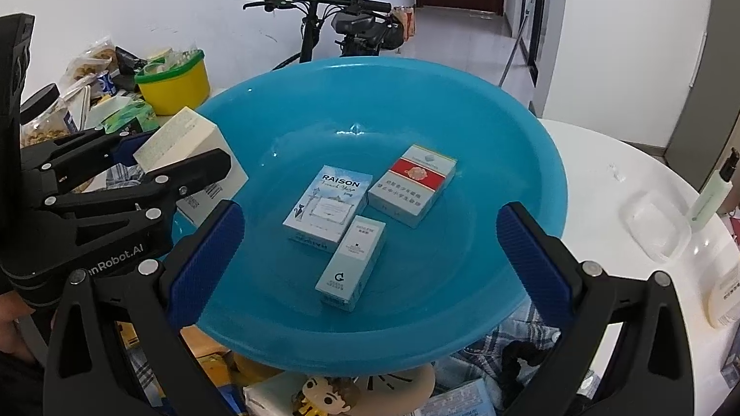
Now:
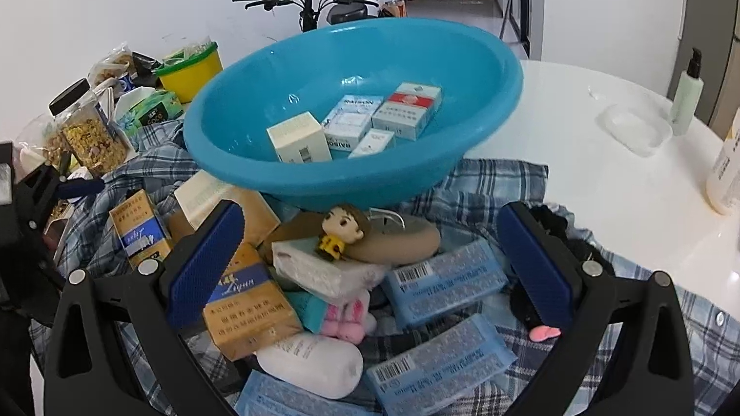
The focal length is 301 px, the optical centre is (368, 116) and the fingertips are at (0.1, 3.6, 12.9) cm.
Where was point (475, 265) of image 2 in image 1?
[466, 408]
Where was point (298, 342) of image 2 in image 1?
out of view
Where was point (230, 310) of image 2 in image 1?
out of view
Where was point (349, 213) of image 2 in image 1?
[335, 392]
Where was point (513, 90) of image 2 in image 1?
[558, 210]
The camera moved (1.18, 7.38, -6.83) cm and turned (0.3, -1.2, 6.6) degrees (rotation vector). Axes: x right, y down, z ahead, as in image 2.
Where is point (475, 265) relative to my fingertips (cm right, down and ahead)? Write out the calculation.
Match in image 1: (466, 408)
Lens distortion: too large to triangulate
Estimated depth ≈ 17.7 cm
Right of the camera ≈ 7.3 cm
Down from the camera ≈ 10.1 cm
Offset = (right, down, depth) - fingertips = (7.3, 10.1, 17.7) - (0.1, 3.6, 12.9) = (7.2, 6.5, 4.8) cm
Would the fingertips close on that exact spot? no
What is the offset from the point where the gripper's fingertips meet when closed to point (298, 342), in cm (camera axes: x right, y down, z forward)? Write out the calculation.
Match in image 1: out of view, so can't triangulate
Estimated depth ≈ 13.1 cm
Right of the camera ≈ -3.9 cm
Down from the camera ≈ 12.8 cm
Offset = (right, down, depth) - fingertips = (-3.9, 12.8, 13.1) - (0.1, 3.6, 12.9) = (-4.0, 9.2, 0.2) cm
Would the fingertips close on that exact spot? no
